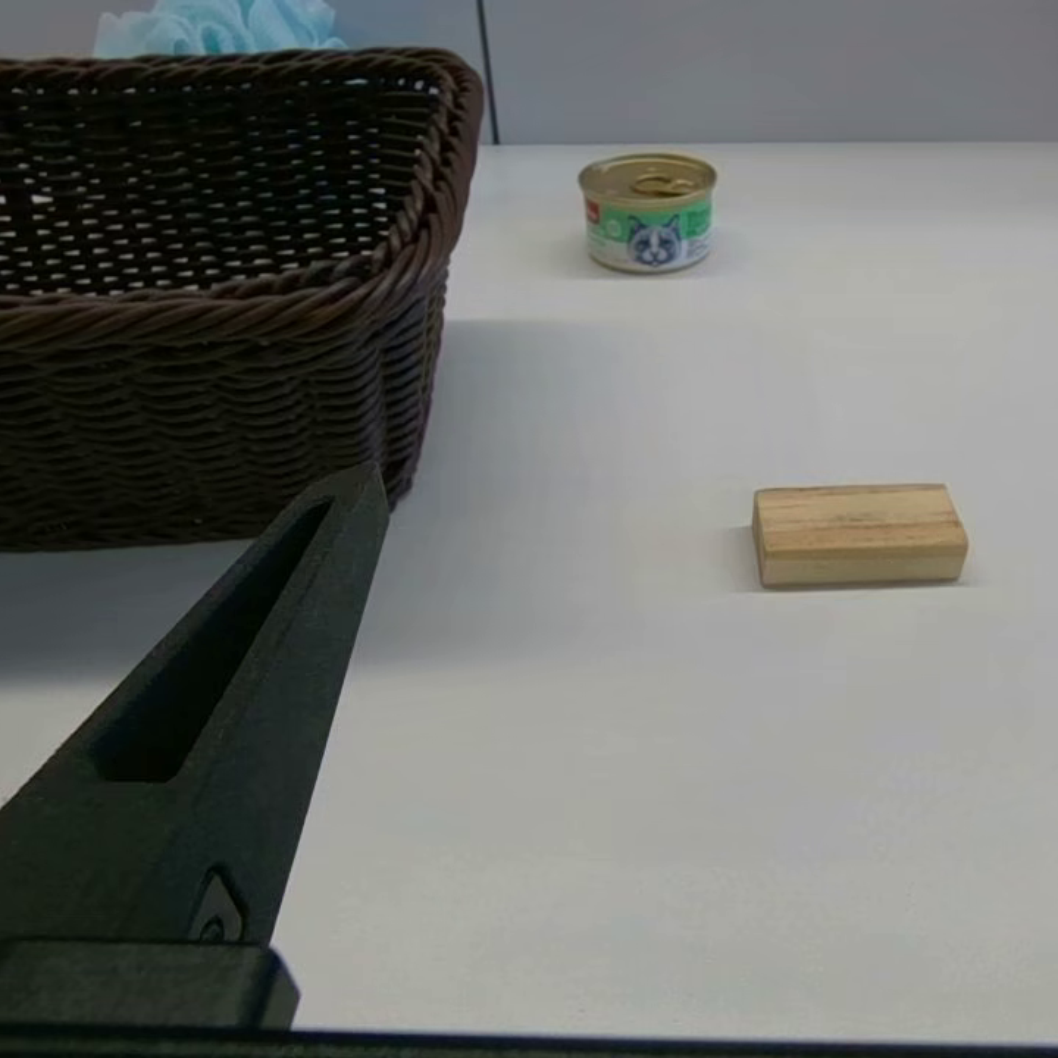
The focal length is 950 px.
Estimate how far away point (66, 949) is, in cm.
6.3
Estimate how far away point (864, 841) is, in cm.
26.1
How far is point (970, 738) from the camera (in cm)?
28.7
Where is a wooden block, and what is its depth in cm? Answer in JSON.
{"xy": [861, 532], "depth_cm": 33.1}
